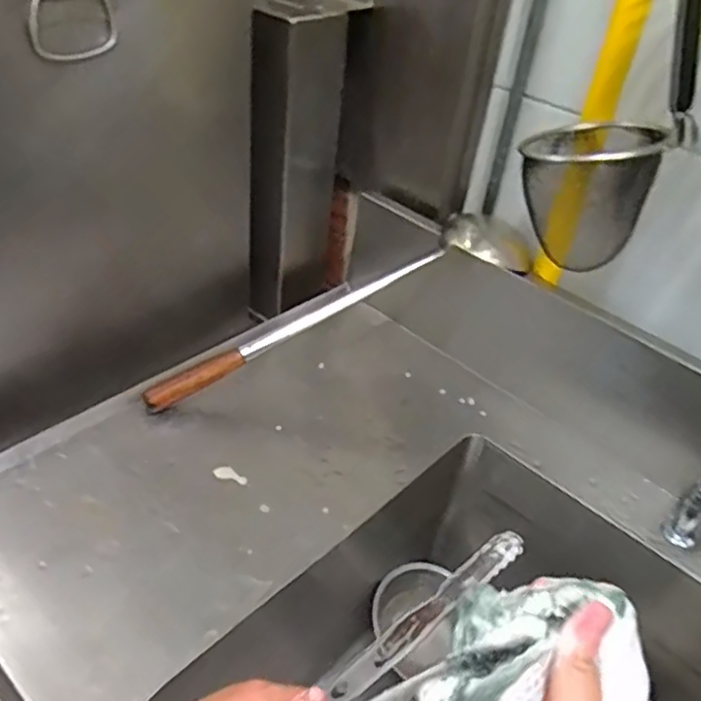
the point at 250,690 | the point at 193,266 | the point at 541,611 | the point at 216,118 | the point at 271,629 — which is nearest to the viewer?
the point at 541,611

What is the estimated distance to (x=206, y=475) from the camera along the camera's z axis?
2.483 feet

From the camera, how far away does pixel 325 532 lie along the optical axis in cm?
71.8

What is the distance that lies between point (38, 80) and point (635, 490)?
0.78 metres

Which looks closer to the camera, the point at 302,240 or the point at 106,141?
the point at 106,141

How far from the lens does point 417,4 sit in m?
0.85

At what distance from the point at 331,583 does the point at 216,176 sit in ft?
1.72

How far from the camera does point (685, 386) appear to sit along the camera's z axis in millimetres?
778

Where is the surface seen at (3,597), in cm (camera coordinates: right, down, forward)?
(-32.2, 23.0, 62.4)

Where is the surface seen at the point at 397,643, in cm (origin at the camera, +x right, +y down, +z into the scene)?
(2.5, 15.7, 36.4)

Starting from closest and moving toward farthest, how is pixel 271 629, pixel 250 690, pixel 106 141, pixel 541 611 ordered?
pixel 541 611
pixel 250 690
pixel 271 629
pixel 106 141

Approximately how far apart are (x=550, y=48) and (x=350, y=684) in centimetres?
73.1

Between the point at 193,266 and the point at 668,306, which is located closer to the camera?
the point at 668,306

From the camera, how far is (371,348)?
97.5 centimetres

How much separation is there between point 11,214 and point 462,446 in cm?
59.3

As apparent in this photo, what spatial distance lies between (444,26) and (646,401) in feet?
1.69

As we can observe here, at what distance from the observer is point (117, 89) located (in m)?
0.71

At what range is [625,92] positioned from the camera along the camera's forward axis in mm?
749

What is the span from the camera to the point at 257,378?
0.90m

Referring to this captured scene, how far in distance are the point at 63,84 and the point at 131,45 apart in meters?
0.08

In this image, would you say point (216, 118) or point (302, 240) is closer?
point (216, 118)

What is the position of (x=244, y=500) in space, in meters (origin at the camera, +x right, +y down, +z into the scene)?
(-0.116, 0.164, 0.739)

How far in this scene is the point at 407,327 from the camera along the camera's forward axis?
1.00m
